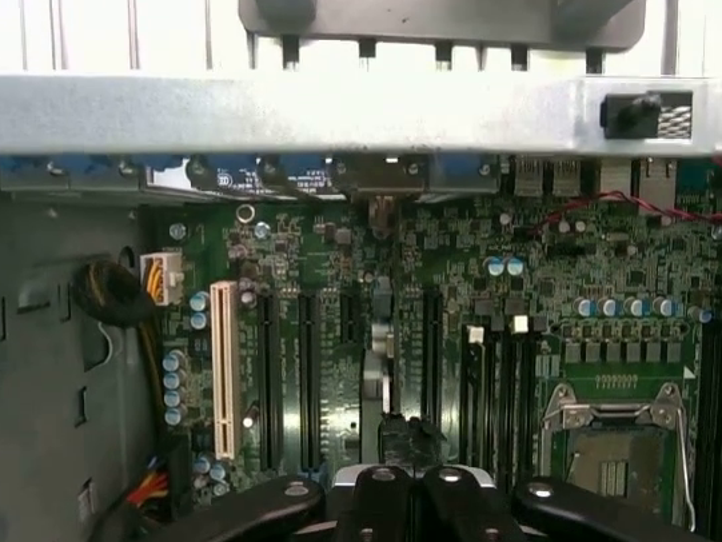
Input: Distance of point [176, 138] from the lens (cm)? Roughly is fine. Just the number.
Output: 11
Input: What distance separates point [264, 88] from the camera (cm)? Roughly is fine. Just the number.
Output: 11
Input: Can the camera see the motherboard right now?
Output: yes
